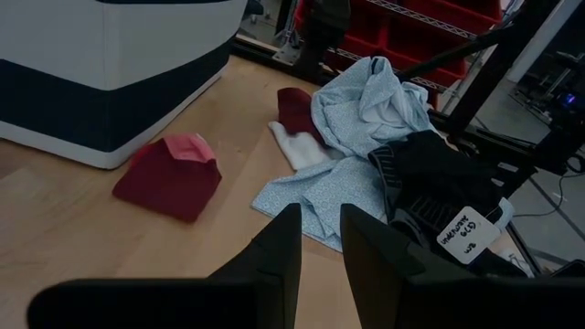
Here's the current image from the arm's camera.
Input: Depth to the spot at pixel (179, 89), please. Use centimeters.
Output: ~35.0 centimeters
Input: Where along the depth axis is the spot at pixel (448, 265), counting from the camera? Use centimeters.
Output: ~6.3 centimeters
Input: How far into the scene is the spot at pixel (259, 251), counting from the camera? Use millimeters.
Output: ~69 millimeters
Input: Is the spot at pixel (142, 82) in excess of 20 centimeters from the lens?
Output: yes
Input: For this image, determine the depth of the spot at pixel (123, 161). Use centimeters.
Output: ~29.3 centimeters
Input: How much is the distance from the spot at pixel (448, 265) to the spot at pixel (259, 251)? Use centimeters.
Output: ~4.2 centimeters
